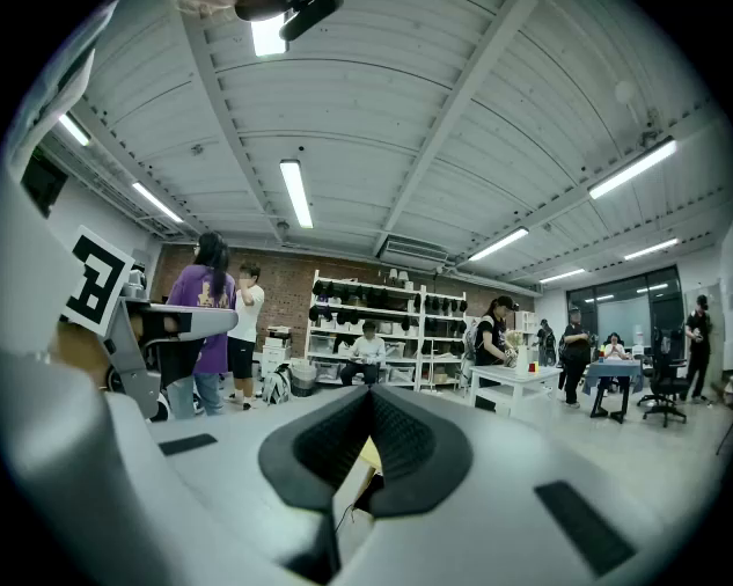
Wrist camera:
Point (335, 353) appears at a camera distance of 2.88 m.
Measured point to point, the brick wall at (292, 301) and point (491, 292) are 5.11 m apart.
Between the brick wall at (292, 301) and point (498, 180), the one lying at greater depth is the brick wall at (292, 301).
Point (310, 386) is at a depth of 2.34 m.
